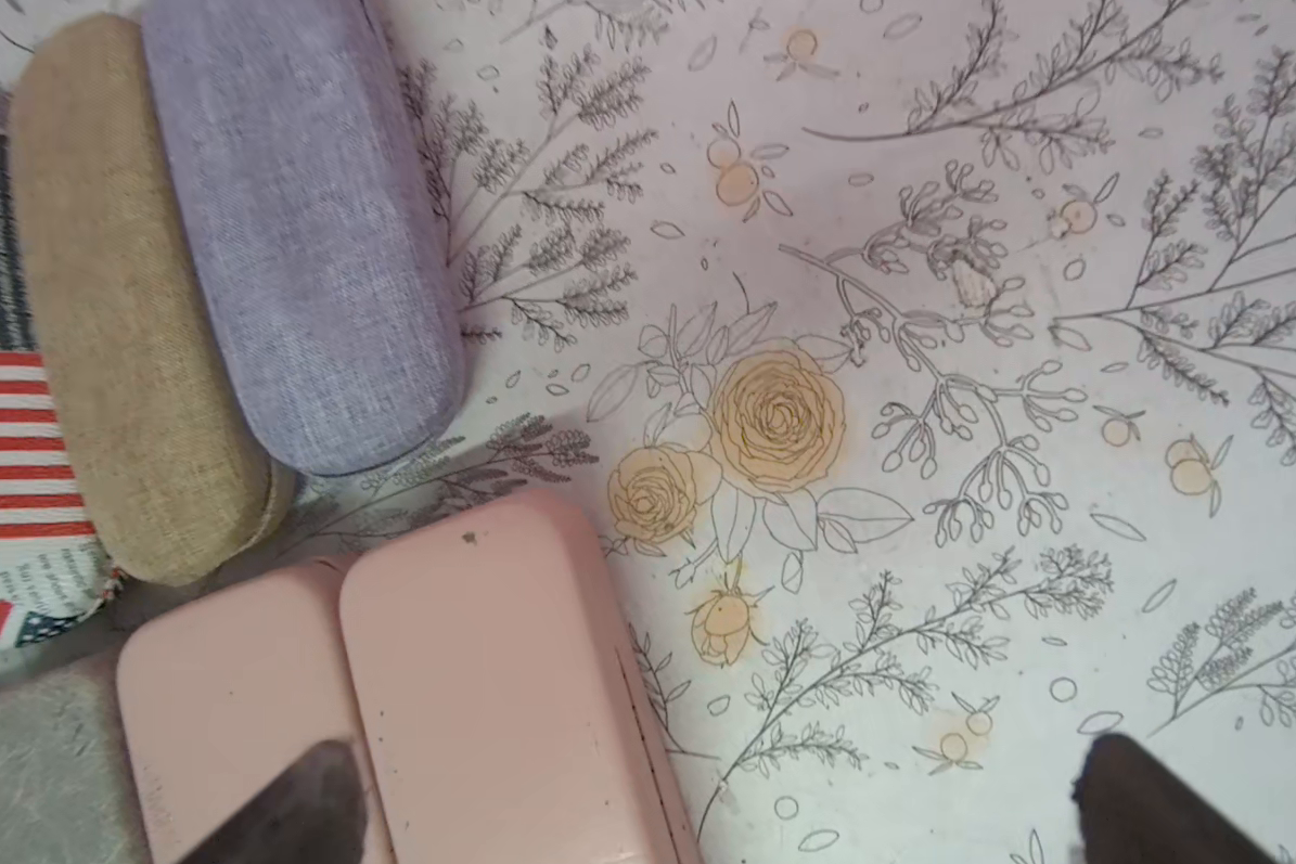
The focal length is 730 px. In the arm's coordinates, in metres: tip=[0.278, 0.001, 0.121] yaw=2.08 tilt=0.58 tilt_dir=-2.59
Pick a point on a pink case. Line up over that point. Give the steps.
Pink case: at (501, 748)
Spot straight below the gripper: (732, 613)
Gap right in the image ≈ -0.059 m
Gap up in the image ≈ -0.029 m
Image right, in the arm's axes = (cos(yaw), sin(yaw)) = (cos(2.08), sin(2.08)) = (-0.487, 0.873)
Image up, in the arm's axes = (-sin(yaw), cos(yaw)) = (-0.873, -0.487)
Move = gap right · image right + gap up · image up = -0.059 · (-0.487, 0.873) + (-0.029) · (-0.873, -0.487) = (0.054, -0.037) m
Target = tip + move = (0.278, 0.001) + (0.054, -0.037) = (0.332, -0.036) m
Length of the move = √(0.054² + (-0.037)²) = 0.065 m
Already lined up (within 0.02 m)? 0.065 ≥ 0.02, so no
